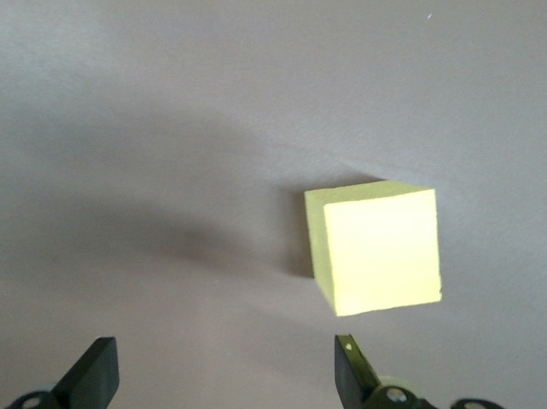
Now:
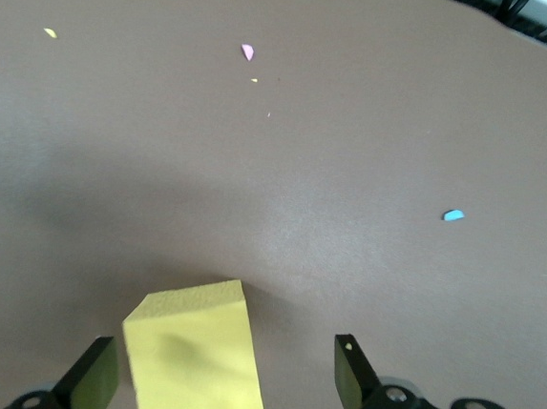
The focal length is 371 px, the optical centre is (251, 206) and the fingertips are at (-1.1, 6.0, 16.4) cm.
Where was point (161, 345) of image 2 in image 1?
[354, 226]
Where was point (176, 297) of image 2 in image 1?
[348, 191]
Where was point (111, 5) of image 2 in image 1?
out of view
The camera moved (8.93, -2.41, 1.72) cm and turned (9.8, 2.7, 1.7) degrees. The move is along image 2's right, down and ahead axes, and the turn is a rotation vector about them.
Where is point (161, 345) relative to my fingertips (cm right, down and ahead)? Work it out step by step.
In image 1: (354, 226)
Lens distortion: small
With the camera's turn undone = (354, 226) rotated by (-9.8, -2.7, -1.7) degrees = (339, 287)
Shift in x = 339 - 161 = 178 px
Pixels from centre = 339 - 251 = 88 px
Depth = (focal length * move right - pixels from centre * move ahead) / shift = (371 * 8.93 - 88 * 1.72) / 178 = (3313.03 - 151.36) / 178 = 3161.67 / 178 = 17.8 cm
Right of the camera = (x - centre x) * depth / focal length = (161 - 251) * 17.8 / 371 = -4.3 cm
Down from the camera = (y - centre y) * depth / focal length = (345 - 206) * 17.8 / 371 = 6.7 cm
From the fingertips = (right, down, depth) - fingertips = (-4.3, 6.7, 17.8) - (-1.1, 6.0, 16.4) = (-3.2, 0.7, 1.4) cm
Between the fingers? maybe
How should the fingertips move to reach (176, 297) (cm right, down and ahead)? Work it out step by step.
In image 1: (348, 191)
Lens distortion: small
With the camera's turn undone = (348, 191) rotated by (-9.8, -2.7, -1.7) degrees = (331, 252)
Shift in x = 331 - 176 = 155 px
Pixels from centre = 331 - 251 = 80 px
Depth = (focal length * move right - pixels from centre * move ahead) / shift = (371 * 8.93 - 80 * 1.72) / 155 = (3313.03 - 137.6) / 155 = 3175.43 / 155 = 20.5 cm
Right of the camera = (x - centre x) * depth / focal length = (176 - 251) * 20.5 / 371 = -4.1 cm
Down from the camera = (y - centre y) * depth / focal length = (297 - 206) * 20.5 / 371 = 5.0 cm
From the fingertips = (right, down, depth) - fingertips = (-4.1, 5.0, 20.5) - (-1.1, 6.0, 16.4) = (-3.0, -1.0, 4.1) cm
Between the fingers? no
